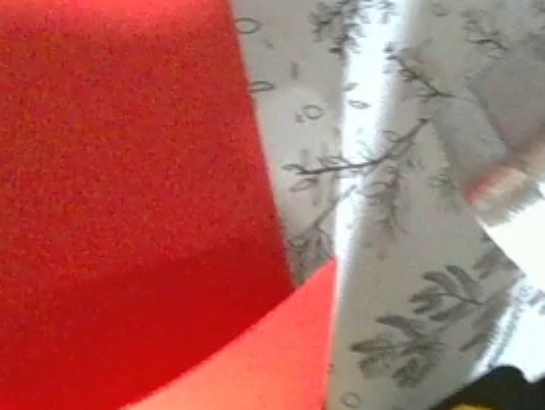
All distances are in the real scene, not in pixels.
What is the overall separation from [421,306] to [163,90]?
0.09 metres

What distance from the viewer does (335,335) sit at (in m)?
0.17

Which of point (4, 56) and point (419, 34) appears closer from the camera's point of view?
point (4, 56)

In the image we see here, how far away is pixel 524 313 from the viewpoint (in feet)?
0.72

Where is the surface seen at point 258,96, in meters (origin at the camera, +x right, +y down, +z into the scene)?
(-0.003, -0.021, 0.153)

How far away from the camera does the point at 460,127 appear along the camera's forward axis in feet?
0.40

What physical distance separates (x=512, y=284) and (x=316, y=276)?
3.12 inches

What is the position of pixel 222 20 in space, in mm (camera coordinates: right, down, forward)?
(-9, -35, 147)

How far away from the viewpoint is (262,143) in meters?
0.15

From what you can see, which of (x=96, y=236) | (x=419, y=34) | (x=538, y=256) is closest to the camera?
(x=538, y=256)

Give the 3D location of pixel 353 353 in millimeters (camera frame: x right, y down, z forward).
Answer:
(18, 34, 173)

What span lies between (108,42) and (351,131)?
6.1 cm

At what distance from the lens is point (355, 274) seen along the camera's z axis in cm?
17.3

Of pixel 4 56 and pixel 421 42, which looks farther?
pixel 421 42

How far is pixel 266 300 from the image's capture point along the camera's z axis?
15.6cm

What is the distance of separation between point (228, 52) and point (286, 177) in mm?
28

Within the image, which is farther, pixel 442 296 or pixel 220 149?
pixel 442 296

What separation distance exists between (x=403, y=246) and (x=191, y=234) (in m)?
0.06

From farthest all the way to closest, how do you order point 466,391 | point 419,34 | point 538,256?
point 419,34 → point 466,391 → point 538,256

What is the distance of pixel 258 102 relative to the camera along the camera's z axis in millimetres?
153

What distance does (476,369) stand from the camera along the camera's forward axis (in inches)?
8.09

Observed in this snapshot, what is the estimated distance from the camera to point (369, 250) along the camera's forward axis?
0.18 m

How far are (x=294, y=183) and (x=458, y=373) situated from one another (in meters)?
0.08
